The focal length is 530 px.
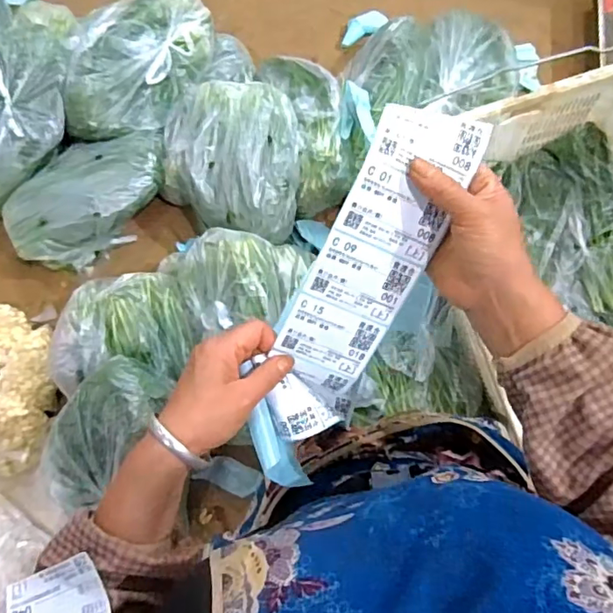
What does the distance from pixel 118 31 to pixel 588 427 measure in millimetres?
1378

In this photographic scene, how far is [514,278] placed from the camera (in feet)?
1.114

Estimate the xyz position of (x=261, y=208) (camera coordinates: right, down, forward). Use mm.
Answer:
(-101, -218, 1191)

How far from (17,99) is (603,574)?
1.443 metres

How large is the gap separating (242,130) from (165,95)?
25.0cm

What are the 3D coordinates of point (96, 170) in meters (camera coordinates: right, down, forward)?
(-0.502, -0.326, 1.275)

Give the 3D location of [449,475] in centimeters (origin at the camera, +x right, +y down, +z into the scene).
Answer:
(9.4, 11.1, 35.0)

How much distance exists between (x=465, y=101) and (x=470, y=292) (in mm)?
1026

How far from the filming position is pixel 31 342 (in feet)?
4.217

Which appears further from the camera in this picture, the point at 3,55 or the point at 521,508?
the point at 3,55

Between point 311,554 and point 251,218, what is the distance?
3.234 ft

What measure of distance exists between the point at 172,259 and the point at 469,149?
1.002 meters

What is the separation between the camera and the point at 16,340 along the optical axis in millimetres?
1284

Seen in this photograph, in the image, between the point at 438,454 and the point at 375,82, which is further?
the point at 375,82

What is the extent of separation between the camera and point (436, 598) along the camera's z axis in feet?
0.798

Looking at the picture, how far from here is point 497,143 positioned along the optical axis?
45.37 inches

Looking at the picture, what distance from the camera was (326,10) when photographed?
147.8cm

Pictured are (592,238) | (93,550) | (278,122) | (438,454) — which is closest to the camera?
(93,550)

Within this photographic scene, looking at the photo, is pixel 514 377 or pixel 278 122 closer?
pixel 514 377

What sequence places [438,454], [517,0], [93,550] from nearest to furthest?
1. [93,550]
2. [438,454]
3. [517,0]

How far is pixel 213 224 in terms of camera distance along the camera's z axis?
124.7cm

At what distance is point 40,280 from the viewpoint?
139.5cm

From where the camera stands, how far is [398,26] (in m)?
1.287
